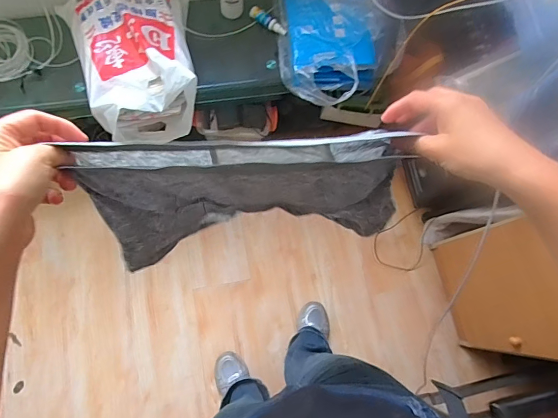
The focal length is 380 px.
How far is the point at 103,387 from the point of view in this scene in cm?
112.9

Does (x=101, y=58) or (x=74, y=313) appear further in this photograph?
(x=74, y=313)

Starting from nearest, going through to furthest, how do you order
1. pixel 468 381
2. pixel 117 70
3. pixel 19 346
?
pixel 117 70 → pixel 19 346 → pixel 468 381

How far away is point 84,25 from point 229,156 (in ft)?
2.653

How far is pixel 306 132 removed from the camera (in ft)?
4.309

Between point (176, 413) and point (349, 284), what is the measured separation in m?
0.680

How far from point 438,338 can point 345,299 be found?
0.317 meters

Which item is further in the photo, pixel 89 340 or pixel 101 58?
pixel 89 340

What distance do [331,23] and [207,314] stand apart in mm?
934

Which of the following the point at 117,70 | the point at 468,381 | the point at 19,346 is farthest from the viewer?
the point at 468,381

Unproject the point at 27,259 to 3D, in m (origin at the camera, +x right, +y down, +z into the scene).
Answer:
(-0.823, 0.167, 1.177)

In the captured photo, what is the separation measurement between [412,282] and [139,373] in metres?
0.940

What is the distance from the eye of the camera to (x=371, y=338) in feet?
4.047

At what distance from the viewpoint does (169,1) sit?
96.2cm

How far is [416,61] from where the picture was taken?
1130 mm

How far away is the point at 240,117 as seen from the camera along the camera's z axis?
1.128 m

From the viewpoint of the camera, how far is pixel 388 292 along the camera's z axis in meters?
1.295

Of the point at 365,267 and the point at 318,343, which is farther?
the point at 365,267

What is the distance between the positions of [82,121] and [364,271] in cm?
102.3

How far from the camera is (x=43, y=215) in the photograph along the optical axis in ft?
3.929

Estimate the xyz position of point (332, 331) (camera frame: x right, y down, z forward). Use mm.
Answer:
(171, 397, 1242)

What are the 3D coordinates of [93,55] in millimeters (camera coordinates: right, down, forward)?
(-450, -372, 886)

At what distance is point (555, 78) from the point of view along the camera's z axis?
26.63 inches
